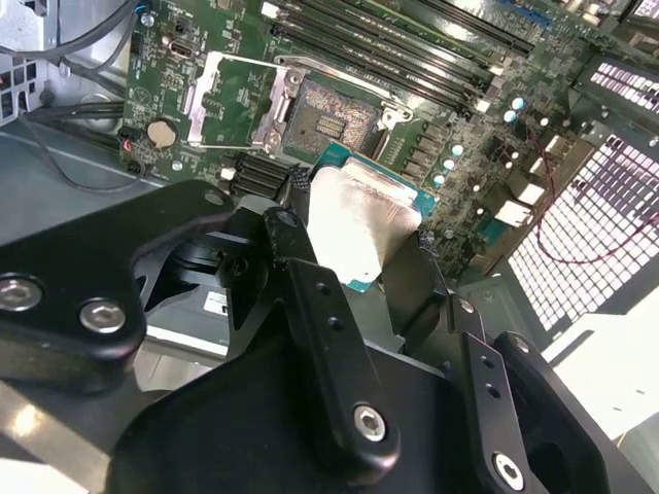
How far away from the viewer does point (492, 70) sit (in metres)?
0.257

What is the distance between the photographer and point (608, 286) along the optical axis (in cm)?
22.5

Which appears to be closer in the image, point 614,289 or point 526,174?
point 614,289

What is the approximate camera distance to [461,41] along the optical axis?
259mm

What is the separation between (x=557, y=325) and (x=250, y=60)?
0.254 meters

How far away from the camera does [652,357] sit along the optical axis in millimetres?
452

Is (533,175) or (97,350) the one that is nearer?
(97,350)

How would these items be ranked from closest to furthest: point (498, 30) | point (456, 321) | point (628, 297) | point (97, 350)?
point (97, 350) < point (456, 321) < point (628, 297) < point (498, 30)

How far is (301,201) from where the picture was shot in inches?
4.97

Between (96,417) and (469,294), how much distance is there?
292 millimetres

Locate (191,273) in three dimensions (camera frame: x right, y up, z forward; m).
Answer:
(-0.034, -0.007, 0.102)

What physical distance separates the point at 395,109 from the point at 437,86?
3.1 cm

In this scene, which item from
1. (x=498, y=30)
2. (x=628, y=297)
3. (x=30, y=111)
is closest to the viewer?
(x=628, y=297)

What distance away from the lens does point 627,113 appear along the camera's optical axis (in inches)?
9.02

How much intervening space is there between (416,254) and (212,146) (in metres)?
0.216

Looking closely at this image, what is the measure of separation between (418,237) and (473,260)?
0.210 metres

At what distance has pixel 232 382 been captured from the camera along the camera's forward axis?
0.216ft

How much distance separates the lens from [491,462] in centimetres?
6.5

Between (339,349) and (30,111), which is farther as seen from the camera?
(30,111)

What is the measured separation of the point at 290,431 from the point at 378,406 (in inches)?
0.56

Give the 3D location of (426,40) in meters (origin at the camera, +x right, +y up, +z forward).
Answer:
(0.064, 0.131, 0.261)

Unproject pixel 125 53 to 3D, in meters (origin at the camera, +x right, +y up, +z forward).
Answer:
(-0.142, 0.135, 0.283)

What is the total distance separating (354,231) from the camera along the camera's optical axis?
145 mm
